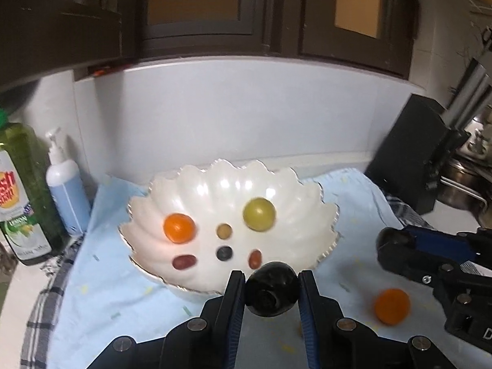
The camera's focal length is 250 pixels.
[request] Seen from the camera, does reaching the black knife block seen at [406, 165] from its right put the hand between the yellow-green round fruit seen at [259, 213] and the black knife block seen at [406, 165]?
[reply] no
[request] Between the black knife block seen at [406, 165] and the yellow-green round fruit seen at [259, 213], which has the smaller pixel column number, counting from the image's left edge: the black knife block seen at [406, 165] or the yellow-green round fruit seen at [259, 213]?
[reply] the yellow-green round fruit
